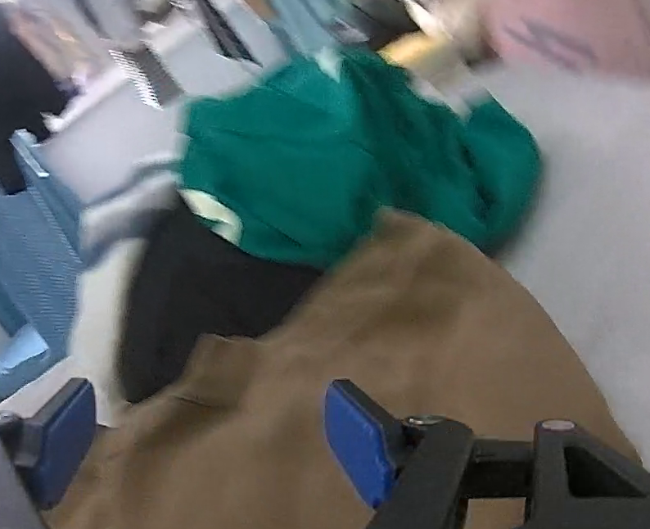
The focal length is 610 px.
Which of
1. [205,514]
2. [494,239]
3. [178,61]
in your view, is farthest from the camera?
[178,61]

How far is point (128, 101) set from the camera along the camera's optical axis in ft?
7.35

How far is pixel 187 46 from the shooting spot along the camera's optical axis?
2.22 metres

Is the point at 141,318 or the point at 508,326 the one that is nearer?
the point at 508,326

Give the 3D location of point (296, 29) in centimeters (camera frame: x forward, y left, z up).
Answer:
(152.5, 5.9, 61.3)

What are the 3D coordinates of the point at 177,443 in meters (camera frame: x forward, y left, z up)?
(0.453, 0.112, -0.140)

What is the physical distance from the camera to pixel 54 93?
1525 mm

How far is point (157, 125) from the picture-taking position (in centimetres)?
230.7

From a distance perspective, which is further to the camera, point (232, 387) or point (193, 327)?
point (193, 327)

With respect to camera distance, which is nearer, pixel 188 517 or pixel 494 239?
pixel 188 517

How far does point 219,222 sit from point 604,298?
39.3 centimetres

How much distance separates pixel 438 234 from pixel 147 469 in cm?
28.9

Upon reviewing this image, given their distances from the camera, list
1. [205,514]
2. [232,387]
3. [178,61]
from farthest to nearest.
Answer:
[178,61] > [232,387] > [205,514]

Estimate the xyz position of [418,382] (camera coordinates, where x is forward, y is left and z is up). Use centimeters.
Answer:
(40.5, -6.5, -7.9)

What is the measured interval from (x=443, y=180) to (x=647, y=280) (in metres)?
0.26

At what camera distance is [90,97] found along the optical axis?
86.27 inches

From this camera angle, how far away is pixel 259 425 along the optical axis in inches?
16.53

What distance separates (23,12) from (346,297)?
1518mm

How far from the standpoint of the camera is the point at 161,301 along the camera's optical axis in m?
0.67

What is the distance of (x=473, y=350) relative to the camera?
0.40 metres

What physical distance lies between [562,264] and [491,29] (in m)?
1.26

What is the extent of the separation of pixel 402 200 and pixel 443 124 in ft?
0.50

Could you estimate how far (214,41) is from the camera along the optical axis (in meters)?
1.62
